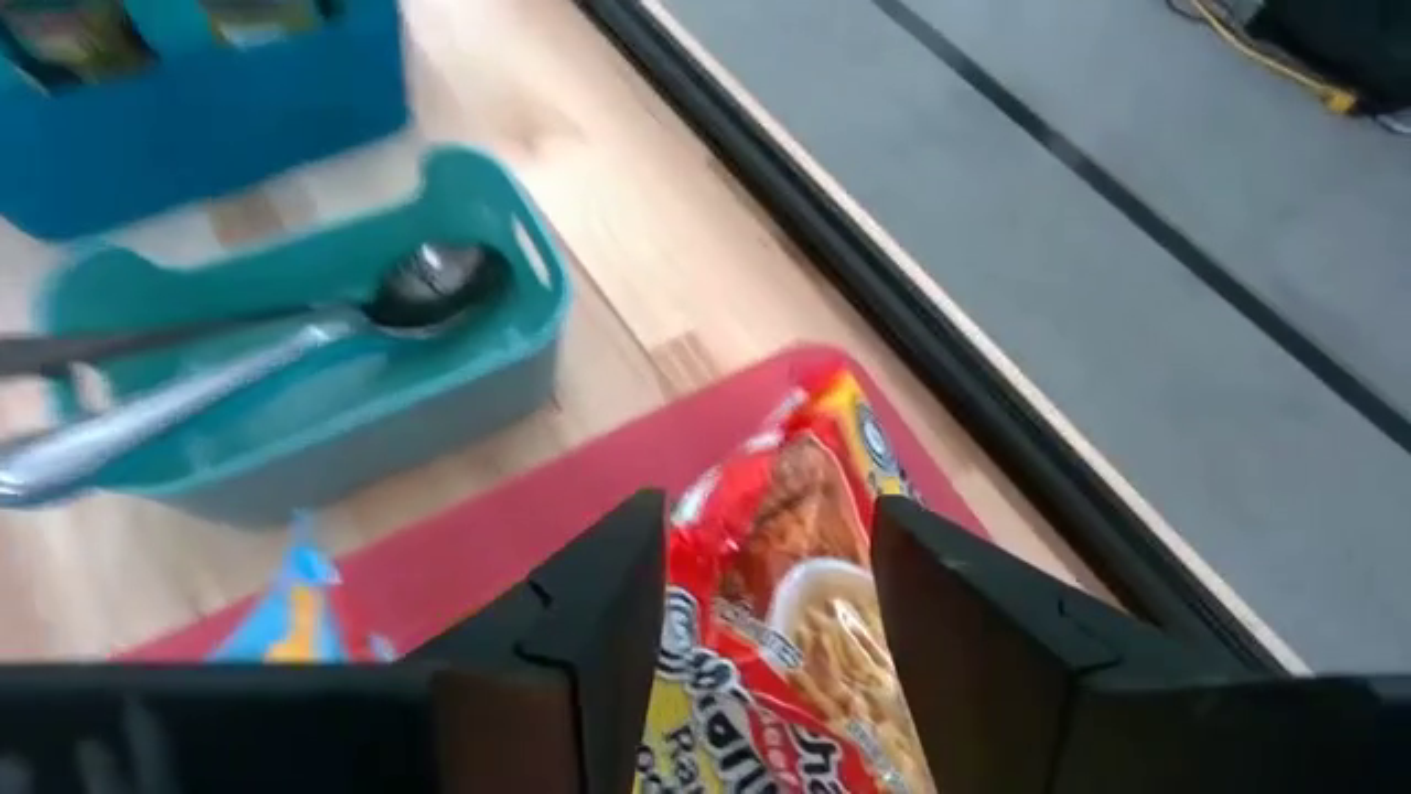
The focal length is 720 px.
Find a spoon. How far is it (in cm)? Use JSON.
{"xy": [448, 283], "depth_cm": 28.7}
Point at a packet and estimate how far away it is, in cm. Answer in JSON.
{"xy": [777, 713], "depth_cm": 13.4}
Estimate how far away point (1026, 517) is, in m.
0.288
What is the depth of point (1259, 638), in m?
0.259
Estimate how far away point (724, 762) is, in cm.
13.6
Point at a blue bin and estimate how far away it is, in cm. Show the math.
Pixel: (124, 146)
Endpoints: (183, 46), (219, 192)
Apparent size = √((219 − 183)² + (192 − 46)²) = 150 px
Actual size ≈ 6.4 cm
Distance = focal length × actual size / apparent size = 720 × 6.4 / 150 = 30.7 cm
